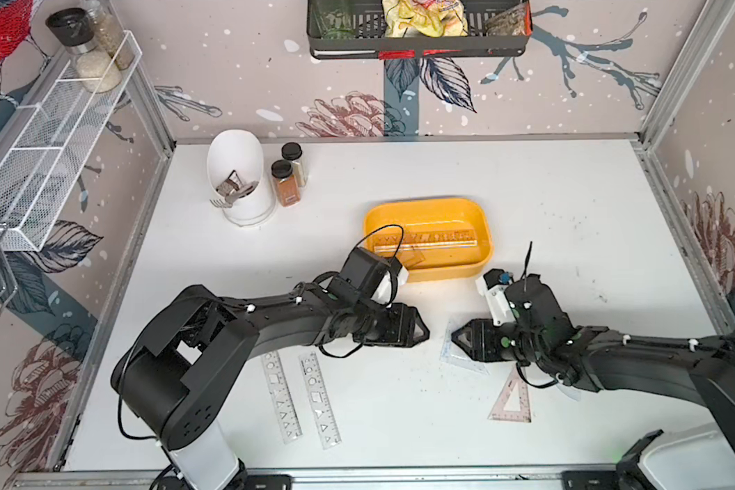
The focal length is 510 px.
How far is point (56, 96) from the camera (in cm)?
82.0
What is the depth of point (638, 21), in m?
1.071
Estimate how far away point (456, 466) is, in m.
0.783
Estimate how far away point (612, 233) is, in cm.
105.4
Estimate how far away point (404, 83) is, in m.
1.182
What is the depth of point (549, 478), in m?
0.777
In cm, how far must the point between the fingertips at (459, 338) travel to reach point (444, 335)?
3.2
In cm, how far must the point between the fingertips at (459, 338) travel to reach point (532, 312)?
21.4
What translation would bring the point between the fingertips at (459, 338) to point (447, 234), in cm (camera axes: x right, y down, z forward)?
-0.2, -16.7, 15.4
